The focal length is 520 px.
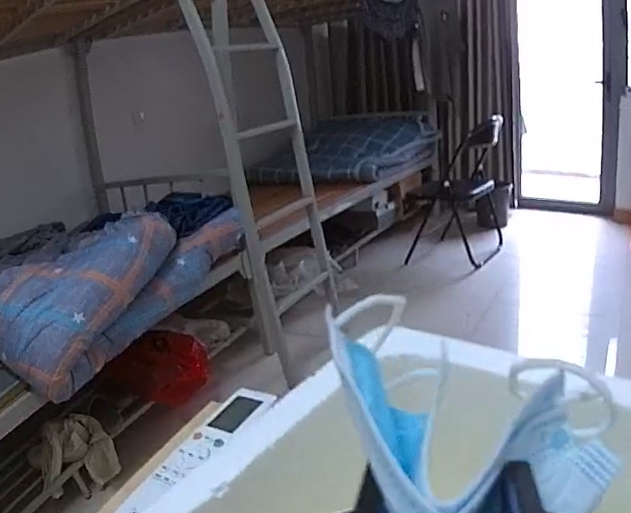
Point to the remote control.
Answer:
[208, 444]

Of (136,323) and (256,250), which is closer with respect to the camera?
(136,323)

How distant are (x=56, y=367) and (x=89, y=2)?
1.222 meters

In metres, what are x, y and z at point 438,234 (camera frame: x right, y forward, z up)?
(0.747, 3.103, 0.139)

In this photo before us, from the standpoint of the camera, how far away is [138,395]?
5.593ft

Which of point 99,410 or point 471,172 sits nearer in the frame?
point 99,410

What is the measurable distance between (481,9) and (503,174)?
1.159 m

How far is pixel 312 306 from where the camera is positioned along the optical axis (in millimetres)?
2382

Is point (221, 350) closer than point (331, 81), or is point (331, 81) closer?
point (221, 350)

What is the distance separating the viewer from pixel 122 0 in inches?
65.15

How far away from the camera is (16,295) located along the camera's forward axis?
1.171 meters

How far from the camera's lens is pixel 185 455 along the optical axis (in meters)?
0.401

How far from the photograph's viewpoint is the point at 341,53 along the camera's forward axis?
12.184 feet

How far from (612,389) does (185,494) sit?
0.167 m

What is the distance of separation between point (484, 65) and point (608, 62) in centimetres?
82.7

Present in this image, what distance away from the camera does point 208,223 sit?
5.760 feet

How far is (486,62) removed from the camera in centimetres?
314.4

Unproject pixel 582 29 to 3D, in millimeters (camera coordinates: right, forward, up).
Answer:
(1633, 2854, 1589)
